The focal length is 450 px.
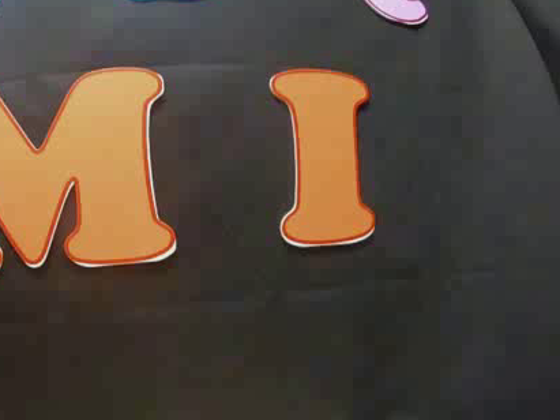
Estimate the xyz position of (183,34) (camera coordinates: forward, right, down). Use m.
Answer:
(0.600, -0.126, -0.303)

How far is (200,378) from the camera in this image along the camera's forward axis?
0.58 m

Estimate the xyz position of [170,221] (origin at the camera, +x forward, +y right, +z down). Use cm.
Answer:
(57.4, -14.5, 1.6)

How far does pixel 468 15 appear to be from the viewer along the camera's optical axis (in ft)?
2.59

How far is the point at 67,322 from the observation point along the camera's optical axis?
20.73 inches

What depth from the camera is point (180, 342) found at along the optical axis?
22.66 inches

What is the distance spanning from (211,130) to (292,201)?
0.16 m

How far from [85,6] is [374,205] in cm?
55.8

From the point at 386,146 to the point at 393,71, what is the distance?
0.16 meters

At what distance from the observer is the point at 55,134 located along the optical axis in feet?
1.73

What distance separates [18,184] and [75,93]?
16.4 centimetres

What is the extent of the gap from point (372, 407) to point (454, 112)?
611 millimetres

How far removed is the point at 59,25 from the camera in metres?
0.54

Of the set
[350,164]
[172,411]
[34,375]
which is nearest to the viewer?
[34,375]

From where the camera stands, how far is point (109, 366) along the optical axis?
54.3 centimetres

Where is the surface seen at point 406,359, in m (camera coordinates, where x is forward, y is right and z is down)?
(0.682, 0.225, 0.271)

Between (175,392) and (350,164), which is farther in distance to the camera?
(350,164)

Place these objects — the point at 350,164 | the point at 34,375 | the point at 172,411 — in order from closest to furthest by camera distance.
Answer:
the point at 34,375 < the point at 172,411 < the point at 350,164

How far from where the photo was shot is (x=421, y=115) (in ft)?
2.39

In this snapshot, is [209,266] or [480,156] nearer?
[209,266]

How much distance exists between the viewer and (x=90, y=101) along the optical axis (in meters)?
0.55

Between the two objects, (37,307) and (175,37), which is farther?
(175,37)

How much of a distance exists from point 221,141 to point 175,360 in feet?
1.18
